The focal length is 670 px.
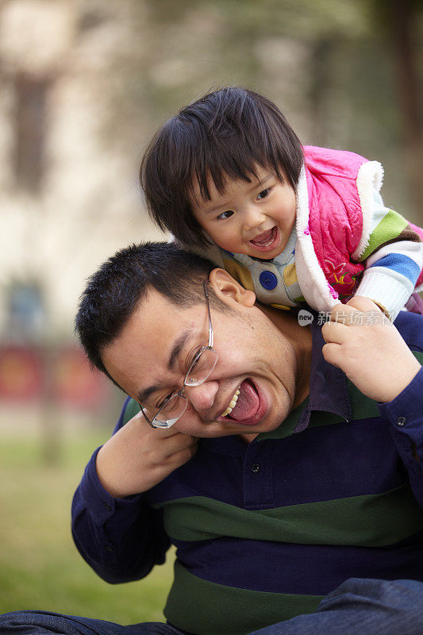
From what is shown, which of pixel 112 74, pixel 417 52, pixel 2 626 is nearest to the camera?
pixel 2 626

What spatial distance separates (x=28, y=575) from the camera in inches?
117

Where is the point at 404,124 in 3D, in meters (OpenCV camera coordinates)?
(1.32, -1.32, 4.56)

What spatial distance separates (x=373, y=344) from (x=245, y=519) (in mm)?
531

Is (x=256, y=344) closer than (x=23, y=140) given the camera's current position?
Yes

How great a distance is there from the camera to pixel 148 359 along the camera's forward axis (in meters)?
1.51

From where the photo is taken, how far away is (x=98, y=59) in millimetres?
5395

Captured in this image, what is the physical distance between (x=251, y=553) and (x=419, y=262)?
2.69 ft

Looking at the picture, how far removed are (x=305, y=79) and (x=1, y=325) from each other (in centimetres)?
397

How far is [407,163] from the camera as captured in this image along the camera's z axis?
181 inches

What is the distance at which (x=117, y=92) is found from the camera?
5.38 m

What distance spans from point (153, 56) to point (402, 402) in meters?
4.69

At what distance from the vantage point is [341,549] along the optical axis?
1.49 metres

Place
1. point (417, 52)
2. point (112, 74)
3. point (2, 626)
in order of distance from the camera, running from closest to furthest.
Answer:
point (2, 626), point (417, 52), point (112, 74)

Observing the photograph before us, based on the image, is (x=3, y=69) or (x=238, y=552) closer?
(x=238, y=552)

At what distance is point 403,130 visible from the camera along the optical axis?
4.64 meters

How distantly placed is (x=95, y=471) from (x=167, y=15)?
15.2 ft

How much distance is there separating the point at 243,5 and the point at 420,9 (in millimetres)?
1409

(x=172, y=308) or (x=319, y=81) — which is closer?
(x=172, y=308)

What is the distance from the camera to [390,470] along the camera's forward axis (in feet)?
4.77

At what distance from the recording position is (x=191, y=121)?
161cm

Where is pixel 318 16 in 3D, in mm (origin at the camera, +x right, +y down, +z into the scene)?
(788, -2214, 4918)

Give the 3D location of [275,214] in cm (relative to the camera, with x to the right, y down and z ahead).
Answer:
(15, -25, 160)
